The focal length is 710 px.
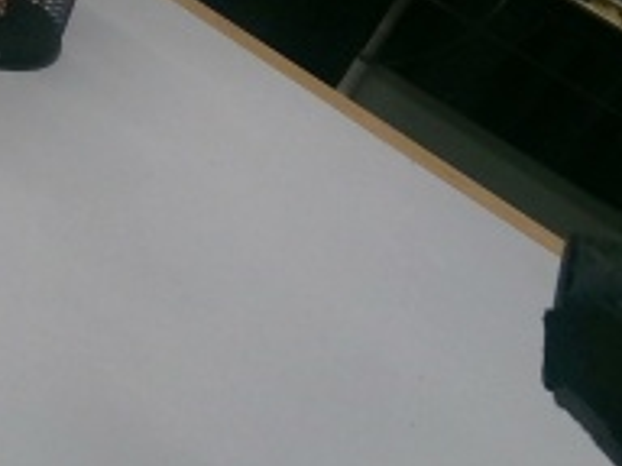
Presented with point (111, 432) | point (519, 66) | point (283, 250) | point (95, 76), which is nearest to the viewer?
point (111, 432)

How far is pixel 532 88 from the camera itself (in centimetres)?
168.3

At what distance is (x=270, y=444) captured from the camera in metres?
0.205

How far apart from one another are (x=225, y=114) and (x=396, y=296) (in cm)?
13.2

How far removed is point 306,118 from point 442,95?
1.368 m

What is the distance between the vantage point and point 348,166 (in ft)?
1.299

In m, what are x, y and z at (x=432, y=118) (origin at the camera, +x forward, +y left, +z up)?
(1.753, -0.282, 0.276)

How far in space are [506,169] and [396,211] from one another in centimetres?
144.0

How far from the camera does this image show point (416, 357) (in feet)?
0.924

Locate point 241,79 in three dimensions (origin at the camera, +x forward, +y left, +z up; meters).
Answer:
(0.416, 0.042, 0.091)

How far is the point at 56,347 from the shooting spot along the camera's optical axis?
18.8 cm

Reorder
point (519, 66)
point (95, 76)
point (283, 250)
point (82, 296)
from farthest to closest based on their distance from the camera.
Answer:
point (519, 66), point (95, 76), point (283, 250), point (82, 296)

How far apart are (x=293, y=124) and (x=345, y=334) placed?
6.61 inches

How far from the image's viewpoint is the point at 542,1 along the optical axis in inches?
42.72

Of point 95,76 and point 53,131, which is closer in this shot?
point 53,131

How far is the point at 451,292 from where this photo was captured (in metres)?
0.343

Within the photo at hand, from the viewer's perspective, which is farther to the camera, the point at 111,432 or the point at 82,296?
the point at 82,296

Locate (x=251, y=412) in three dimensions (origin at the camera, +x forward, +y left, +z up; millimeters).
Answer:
(211, 18, -53)

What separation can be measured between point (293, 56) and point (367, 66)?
198 mm

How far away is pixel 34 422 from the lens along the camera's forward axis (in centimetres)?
16.7

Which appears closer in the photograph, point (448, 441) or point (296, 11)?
point (448, 441)

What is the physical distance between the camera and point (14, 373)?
17.4cm

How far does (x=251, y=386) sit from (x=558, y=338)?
14.1cm
